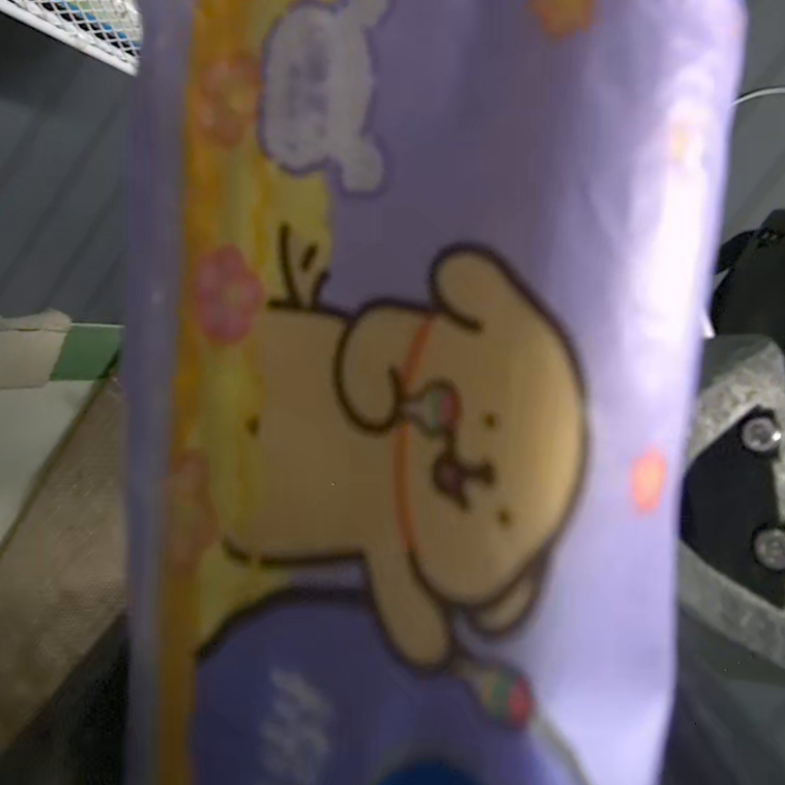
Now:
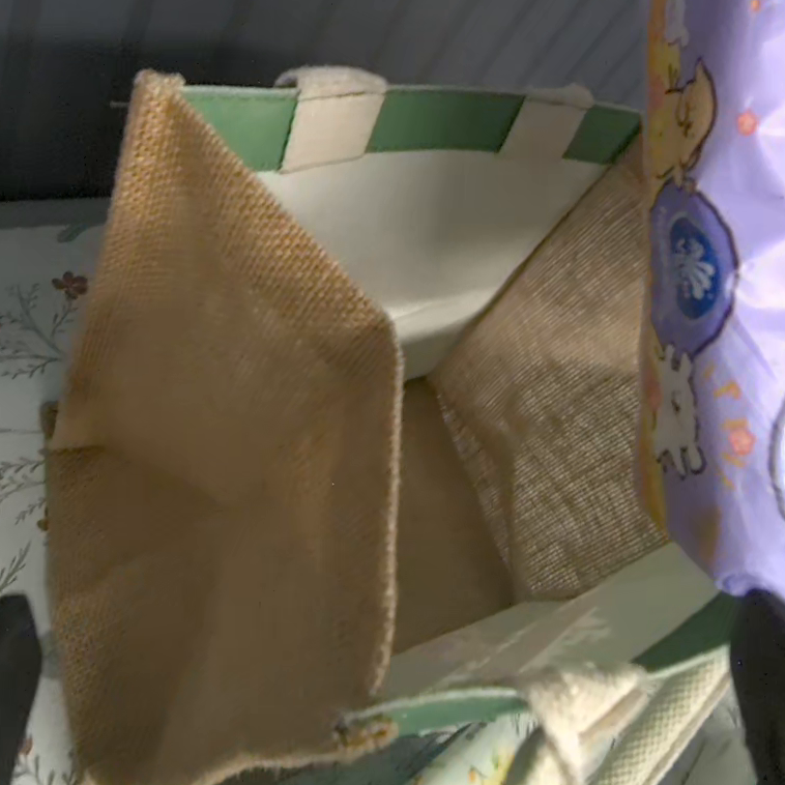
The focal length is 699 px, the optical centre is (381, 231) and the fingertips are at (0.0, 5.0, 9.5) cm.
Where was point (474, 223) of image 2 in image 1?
out of view
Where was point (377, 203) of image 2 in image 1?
out of view
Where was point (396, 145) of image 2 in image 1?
out of view
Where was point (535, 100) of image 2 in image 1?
[6, 329]
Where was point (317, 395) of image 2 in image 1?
out of view
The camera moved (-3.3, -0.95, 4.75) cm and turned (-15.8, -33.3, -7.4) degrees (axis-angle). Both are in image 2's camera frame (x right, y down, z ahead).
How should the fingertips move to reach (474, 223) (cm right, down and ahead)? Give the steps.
Match in image 1: out of view, so can't triangulate
Depth ≈ 33.8 cm
Right of the camera = (x − centre x) × depth ÷ focal length = (474 − 381) × 33.8 ÷ 699 = 4.5 cm
Down from the camera = (y − centre y) × depth ÷ focal length = (223 − 231) × 33.8 ÷ 699 = -0.4 cm
From the fingertips = (right, down, depth) − fingertips = (4.5, -0.4, 33.8) − (0.0, 5.0, 9.5) = (4.5, -5.4, 24.3) cm
Would the fingertips close on that exact spot? no
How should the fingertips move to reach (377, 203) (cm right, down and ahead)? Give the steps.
Match in image 1: out of view, so can't triangulate
Depth ≈ 28.7 cm
Right of the camera = (x − centre x) × depth ÷ focal length = (377 − 381) × 28.7 ÷ 699 = -0.2 cm
Down from the camera = (y − centre y) × depth ÷ focal length = (203 − 231) × 28.7 ÷ 699 = -1.1 cm
From the fingertips = (right, down, depth) − fingertips = (-0.2, -1.1, 28.7) − (0.0, 5.0, 9.5) = (-0.2, -6.1, 19.2) cm
Would the fingertips close on that exact spot? no
